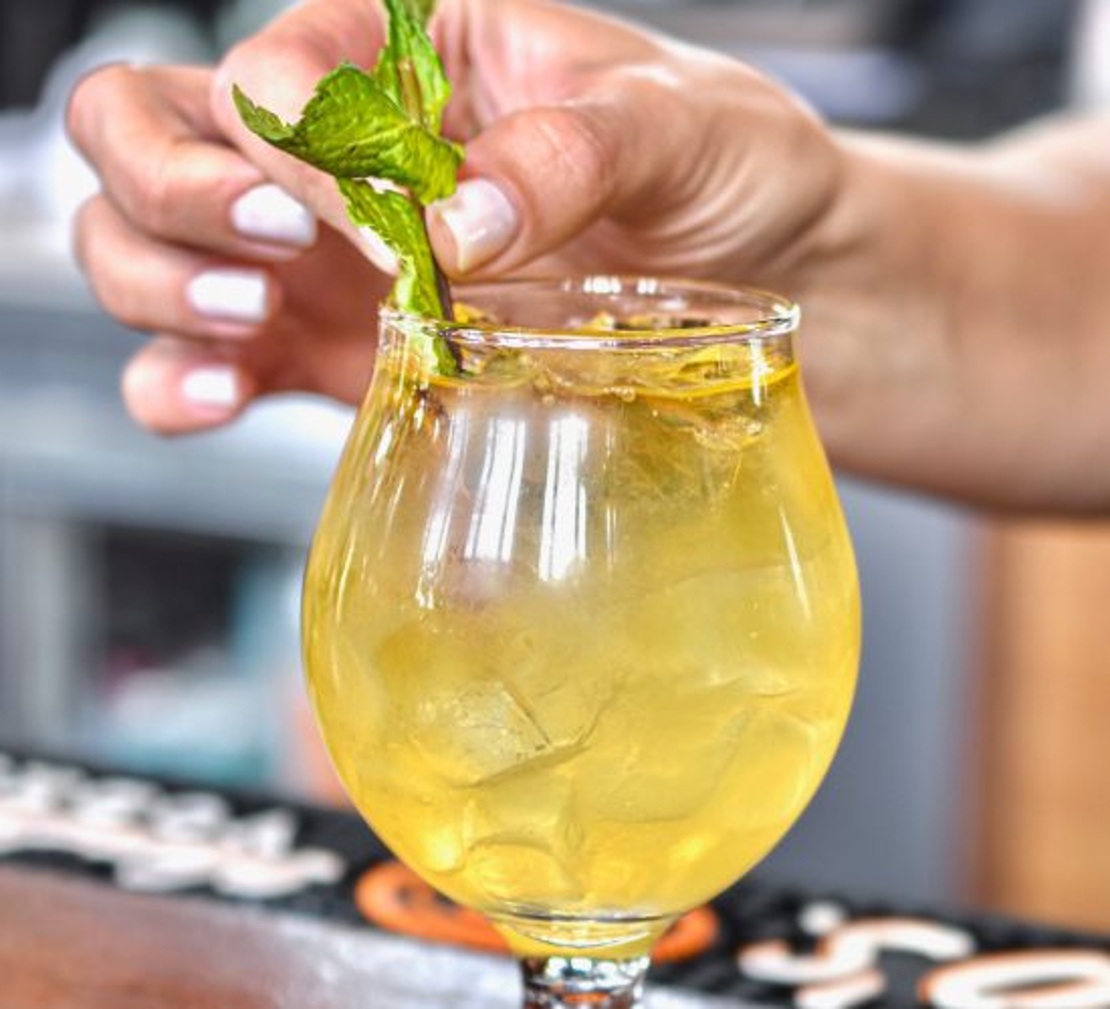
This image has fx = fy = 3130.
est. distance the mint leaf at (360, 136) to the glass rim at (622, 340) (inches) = 2
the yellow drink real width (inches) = 4
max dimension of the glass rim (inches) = 3
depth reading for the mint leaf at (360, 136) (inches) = 19
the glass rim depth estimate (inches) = 20
